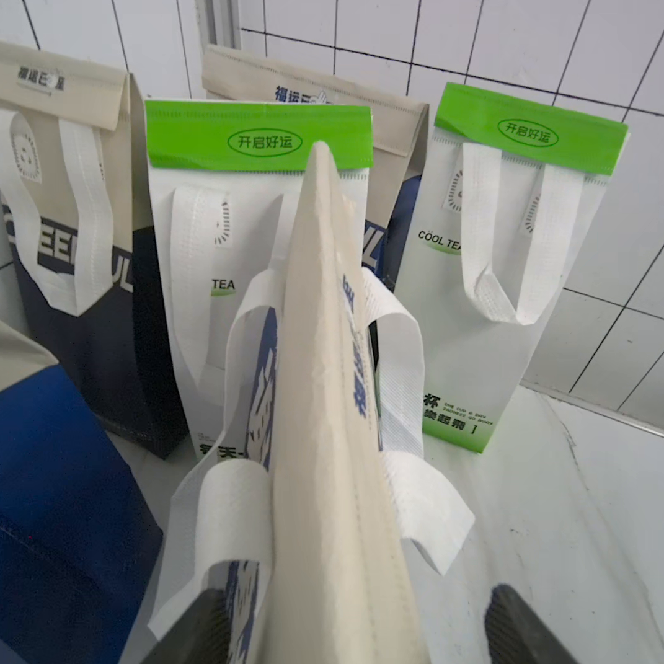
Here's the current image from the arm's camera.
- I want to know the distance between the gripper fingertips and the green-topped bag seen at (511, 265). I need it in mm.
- Approximately 257mm.
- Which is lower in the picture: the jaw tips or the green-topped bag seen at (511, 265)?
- The jaw tips.
